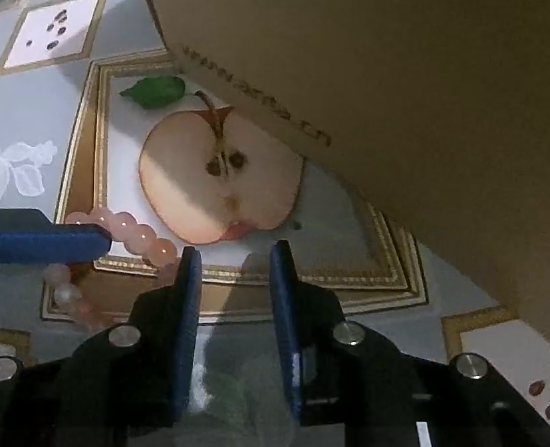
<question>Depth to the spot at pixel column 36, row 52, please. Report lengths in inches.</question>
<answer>7.8 in</answer>
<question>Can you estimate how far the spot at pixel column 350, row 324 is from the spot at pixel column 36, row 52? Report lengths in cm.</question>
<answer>22.6 cm</answer>
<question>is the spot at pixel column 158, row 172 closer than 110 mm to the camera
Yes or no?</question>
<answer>no</answer>
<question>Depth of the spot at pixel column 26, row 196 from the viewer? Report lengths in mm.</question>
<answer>155 mm</answer>
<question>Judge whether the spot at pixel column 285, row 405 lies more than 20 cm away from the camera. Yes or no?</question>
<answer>no</answer>
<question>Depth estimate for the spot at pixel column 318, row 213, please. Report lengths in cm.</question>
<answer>14.4 cm</answer>
